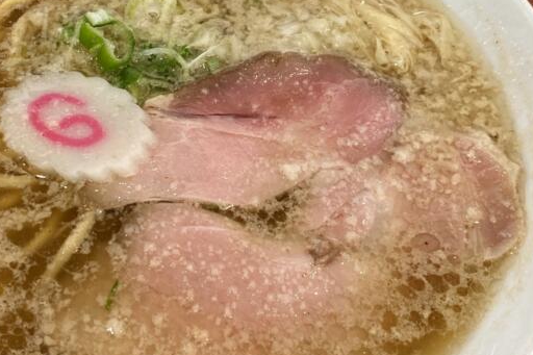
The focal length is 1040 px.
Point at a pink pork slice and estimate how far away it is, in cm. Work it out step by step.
Location: (259, 131)
Opposite edges: (87, 187), (394, 91)
Apparent size = sqrt((394 - 87)**2 + (187 - 91)**2) = 322 px
Real size ~ 7.8 cm
Distance = focal length * real size / apparent size = 1040 * 7.8 / 322 = 25.2 cm
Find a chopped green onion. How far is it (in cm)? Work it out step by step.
Location: (104, 42)
Opposite edges: (84, 14), (125, 64)
Apparent size = sqrt((125 - 84)**2 + (64 - 14)**2) = 65 px
Real size ~ 1.7 cm
Distance = focal length * real size / apparent size = 1040 * 1.7 / 65 = 27.2 cm
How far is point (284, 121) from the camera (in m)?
0.257
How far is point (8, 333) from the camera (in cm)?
22.7
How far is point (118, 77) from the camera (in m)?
0.266
